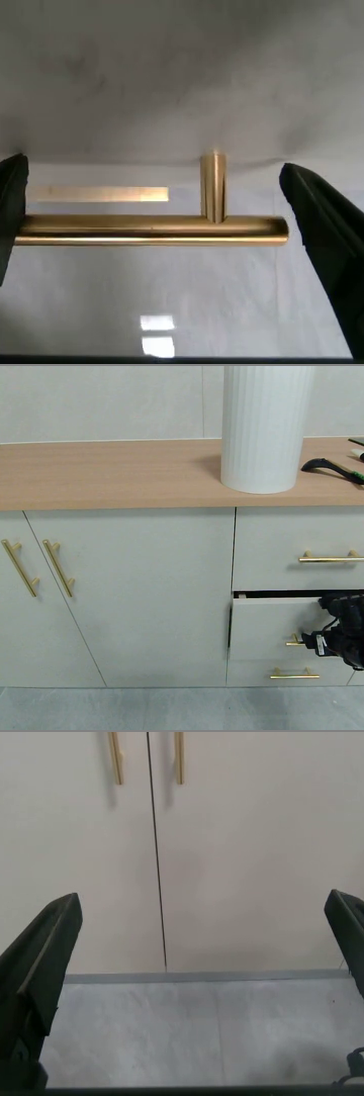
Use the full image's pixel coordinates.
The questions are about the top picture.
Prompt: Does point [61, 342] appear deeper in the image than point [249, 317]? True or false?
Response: false

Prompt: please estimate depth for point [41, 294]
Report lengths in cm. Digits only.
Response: 48.5

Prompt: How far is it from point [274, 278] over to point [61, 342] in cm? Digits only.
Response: 36.4

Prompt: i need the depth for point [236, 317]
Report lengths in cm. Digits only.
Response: 56.2

